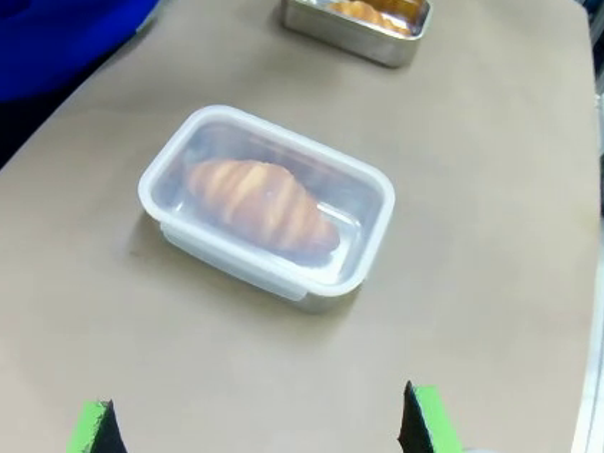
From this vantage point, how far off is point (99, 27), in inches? 19.4 in.
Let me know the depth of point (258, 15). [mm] 639 mm.
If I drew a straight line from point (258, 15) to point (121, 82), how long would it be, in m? 0.212 m.
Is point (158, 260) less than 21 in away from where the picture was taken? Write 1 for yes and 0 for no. 1
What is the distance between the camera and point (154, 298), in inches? 16.0 in.
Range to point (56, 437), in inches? 13.0 in.
